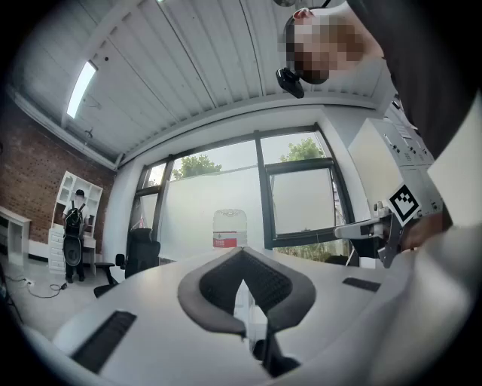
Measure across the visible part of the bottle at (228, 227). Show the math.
Actual size: about 22.5 cm
Endpoints: (213, 228), (246, 227)
Size in the image = sqrt((246 - 213)^2 + (228 - 227)^2) = 33 px
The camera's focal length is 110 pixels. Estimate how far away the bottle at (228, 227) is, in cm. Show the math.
Distance from the camera = focal length * actual size / size in the image = 110 * 22.5 / 33 = 75.0 cm
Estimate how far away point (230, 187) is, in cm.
146.8
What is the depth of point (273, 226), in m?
1.109
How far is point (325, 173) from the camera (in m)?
1.232
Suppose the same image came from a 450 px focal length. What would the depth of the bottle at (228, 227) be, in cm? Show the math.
Distance from the camera = focal length * actual size / size in the image = 450 * 22.5 / 33 = 306.8 cm
